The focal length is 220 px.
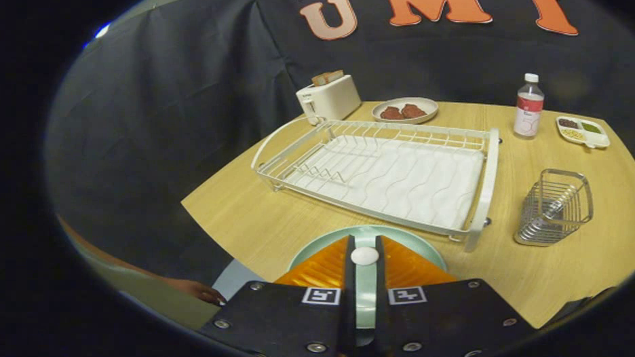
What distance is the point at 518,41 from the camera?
0.317m

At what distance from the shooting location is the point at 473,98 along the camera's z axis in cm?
57.8

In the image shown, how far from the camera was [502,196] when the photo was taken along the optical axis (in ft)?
0.889

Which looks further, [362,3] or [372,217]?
[362,3]

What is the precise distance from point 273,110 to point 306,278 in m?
1.151

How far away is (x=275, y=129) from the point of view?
3.877ft

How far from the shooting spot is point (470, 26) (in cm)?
39.9

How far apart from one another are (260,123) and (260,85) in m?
0.235

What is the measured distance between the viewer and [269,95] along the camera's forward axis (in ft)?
3.524

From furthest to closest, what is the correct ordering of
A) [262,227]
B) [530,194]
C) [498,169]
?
[262,227]
[498,169]
[530,194]

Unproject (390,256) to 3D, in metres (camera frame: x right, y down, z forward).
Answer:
(0.038, 0.050, 0.111)

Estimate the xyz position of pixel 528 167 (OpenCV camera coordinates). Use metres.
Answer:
(0.394, -0.016, 0.281)

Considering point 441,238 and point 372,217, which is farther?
point 372,217

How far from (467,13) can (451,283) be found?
2.590 ft

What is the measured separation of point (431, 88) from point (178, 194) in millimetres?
1219

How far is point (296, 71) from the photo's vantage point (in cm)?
103.6

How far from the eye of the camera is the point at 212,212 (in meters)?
0.567

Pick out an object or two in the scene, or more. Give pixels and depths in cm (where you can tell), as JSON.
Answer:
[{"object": "table", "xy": [244, 209], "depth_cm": 52.8}, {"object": "basket", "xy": [553, 208]}, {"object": "plate", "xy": [417, 241], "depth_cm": 25.8}, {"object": "rack", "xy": [387, 176], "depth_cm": 42.0}, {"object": "spoon", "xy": [364, 256], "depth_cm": 11.7}]
